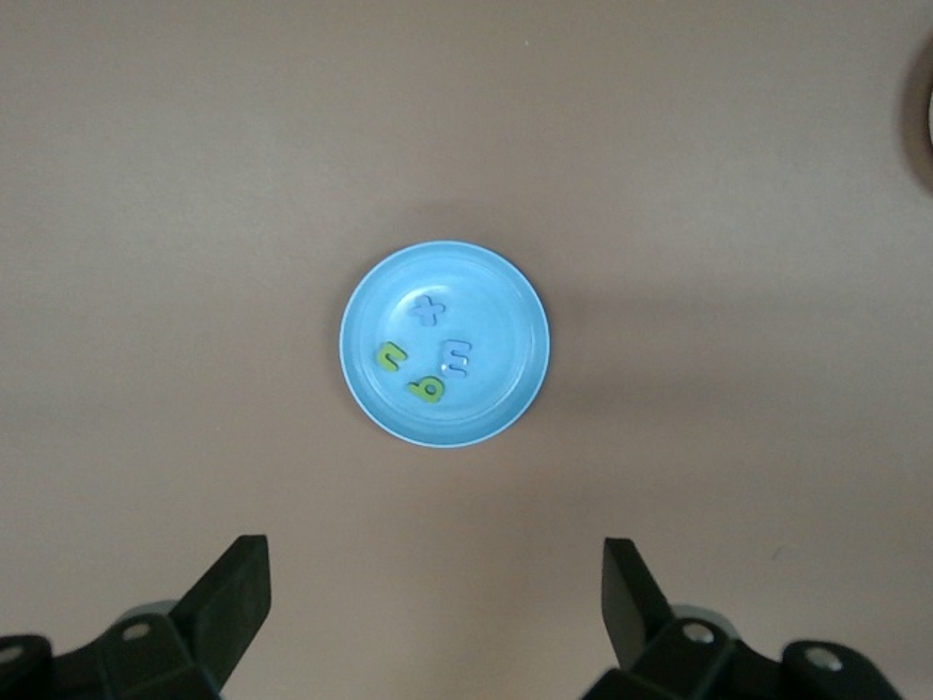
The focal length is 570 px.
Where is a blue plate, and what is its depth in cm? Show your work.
Pixel: (445, 341)
Edges: (340, 344), (548, 344)
Span in pixels = 548 - 340 = 208 px
Physical span ~ 19.9 cm
Depth = focal length * physical span / span in pixels = 570 * 19.9 / 208 = 54.5 cm
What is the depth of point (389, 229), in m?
0.541
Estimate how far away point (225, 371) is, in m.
0.556
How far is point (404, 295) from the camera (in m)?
0.548
